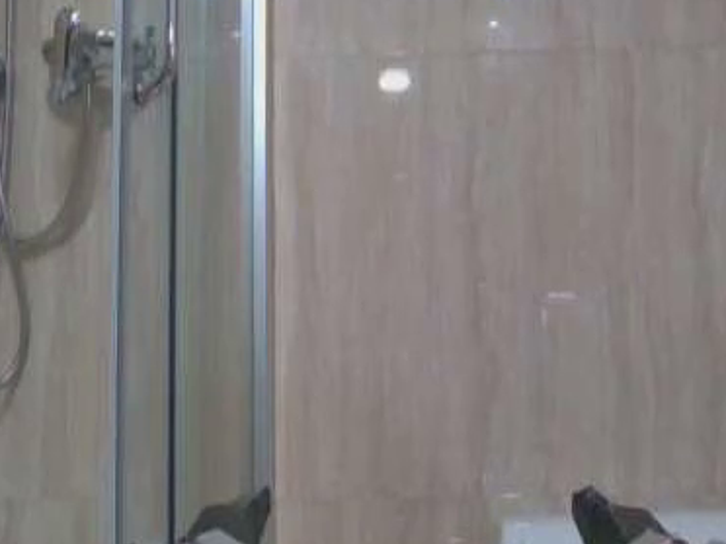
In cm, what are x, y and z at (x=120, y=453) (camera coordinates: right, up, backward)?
(-23.7, -13.3, -62.6)

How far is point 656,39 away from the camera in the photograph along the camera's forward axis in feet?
3.70

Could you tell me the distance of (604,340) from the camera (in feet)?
3.51

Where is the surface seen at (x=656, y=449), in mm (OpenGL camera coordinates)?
(494, -224, -1037)

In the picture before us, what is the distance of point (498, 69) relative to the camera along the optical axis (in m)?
1.14

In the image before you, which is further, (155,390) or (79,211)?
(79,211)

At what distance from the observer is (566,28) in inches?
44.95

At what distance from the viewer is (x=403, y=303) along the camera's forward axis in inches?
43.60

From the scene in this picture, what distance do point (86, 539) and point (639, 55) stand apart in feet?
3.71

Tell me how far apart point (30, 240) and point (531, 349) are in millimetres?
870

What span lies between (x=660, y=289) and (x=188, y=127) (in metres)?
0.79

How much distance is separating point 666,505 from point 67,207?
42.64 inches

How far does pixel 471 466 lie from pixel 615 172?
18.26 inches

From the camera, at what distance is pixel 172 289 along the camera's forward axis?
2.401ft

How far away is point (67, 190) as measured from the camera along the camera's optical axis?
1122mm

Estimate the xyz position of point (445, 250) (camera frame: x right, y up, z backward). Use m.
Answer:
(0.143, 0.029, -1.114)

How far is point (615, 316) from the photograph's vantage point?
3.521 ft

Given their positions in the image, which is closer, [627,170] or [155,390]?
[155,390]

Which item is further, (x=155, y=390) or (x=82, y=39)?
(x=82, y=39)

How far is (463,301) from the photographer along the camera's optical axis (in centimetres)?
110.0

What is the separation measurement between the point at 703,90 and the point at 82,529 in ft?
3.94
